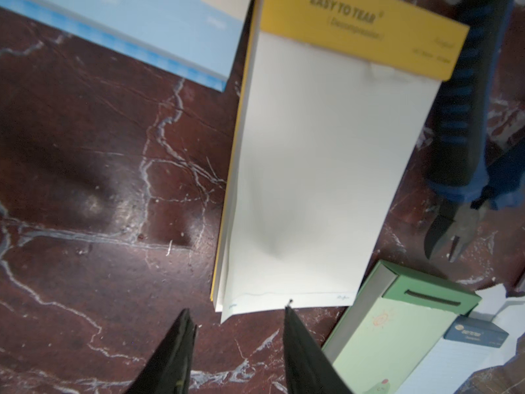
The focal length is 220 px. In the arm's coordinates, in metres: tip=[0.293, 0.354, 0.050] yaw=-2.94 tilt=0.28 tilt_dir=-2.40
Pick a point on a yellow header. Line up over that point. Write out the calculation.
Yellow header: pixel (387, 32)
Going straight down, the gripper lands at: (226, 275)
Gap right in the image ≈ 0.065 m
Gap up in the image ≈ 0.107 m
Image right, in the arm's axes = (cos(yaw), sin(yaw)) = (cos(-2.94), sin(-2.94)) = (-0.980, -0.200)
Image up, in the arm's axes = (-sin(yaw), cos(yaw)) = (0.200, -0.980)
Move = gap right × image right + gap up × image up = 0.065 × (-0.980, -0.200) + 0.107 × (0.200, -0.980) = (-0.042, -0.118) m
New position = tip + move = (0.293, 0.354) + (-0.042, -0.118) = (0.251, 0.236) m
Length of the move = √((-0.042)² + (-0.118)²) = 0.125 m
Lined up already (within 0.02 m)? 0.125 ≥ 0.02, so no
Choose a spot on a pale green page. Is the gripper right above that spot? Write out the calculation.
Pale green page: pixel (400, 330)
Going straight down, the gripper lands at: (226, 275)
Gap right in the image ≈ 0.132 m
Gap up in the image ≈ -0.065 m
Image right, in the arm's axes = (cos(yaw), sin(yaw)) = (cos(-2.94), sin(-2.94)) = (-0.980, -0.200)
Image up, in the arm's axes = (-sin(yaw), cos(yaw)) = (0.200, -0.980)
Move = gap right × image right + gap up × image up = 0.132 × (-0.980, -0.200) + (-0.065) × (0.200, -0.980) = (-0.142, 0.037) m
New position = tip + move = (0.293, 0.354) + (-0.142, 0.037) = (0.151, 0.391) m
Length of the move = √((-0.142)² + 0.037²) = 0.147 m
Lined up (within 0.02 m)? 0.147 ≥ 0.02, so no
